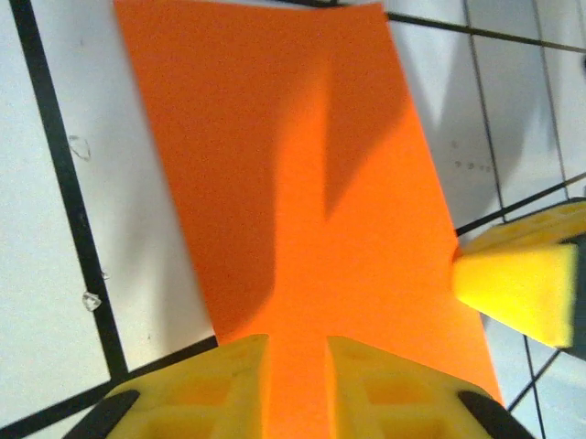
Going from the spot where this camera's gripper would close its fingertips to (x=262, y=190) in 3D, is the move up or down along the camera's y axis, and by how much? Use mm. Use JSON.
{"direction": "up", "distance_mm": 44}

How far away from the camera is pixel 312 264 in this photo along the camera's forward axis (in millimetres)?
119

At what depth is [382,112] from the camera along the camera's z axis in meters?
0.143

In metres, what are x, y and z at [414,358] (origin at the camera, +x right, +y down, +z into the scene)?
(0.049, 0.054, 0.143)

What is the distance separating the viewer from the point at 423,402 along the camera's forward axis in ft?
0.206

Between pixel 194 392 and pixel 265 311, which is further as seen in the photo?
pixel 265 311

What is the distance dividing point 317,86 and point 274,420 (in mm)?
109

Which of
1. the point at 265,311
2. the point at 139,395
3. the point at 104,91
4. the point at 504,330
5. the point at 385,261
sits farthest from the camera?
the point at 504,330

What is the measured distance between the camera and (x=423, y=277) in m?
0.150

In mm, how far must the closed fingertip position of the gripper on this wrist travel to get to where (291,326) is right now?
19

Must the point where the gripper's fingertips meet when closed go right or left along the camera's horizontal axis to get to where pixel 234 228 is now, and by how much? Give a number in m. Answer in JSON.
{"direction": "left", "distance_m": 0.018}

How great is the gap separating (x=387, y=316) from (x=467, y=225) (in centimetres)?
7.3

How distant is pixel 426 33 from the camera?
0.552ft

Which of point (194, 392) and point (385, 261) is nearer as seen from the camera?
point (194, 392)

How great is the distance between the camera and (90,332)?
0.268 ft

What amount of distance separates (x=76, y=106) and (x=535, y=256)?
0.138 metres

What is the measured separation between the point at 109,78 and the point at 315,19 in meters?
0.075

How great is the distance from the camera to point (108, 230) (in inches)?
3.36

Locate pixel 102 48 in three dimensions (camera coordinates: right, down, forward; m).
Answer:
(-0.046, -0.042, 0.087)

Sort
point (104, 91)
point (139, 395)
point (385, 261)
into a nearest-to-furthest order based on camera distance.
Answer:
point (139, 395) < point (104, 91) < point (385, 261)

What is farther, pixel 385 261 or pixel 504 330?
pixel 504 330

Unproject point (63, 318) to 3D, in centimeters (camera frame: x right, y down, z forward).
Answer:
(-5.0, 2.1, 7.9)

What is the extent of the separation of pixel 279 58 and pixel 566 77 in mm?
271

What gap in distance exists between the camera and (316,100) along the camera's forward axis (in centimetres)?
12.5

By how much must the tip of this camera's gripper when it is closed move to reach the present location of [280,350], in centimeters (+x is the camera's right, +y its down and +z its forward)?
(-0.5, 0.5, 1.6)

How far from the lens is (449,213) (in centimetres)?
16.8

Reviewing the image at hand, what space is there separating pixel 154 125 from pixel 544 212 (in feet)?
0.509
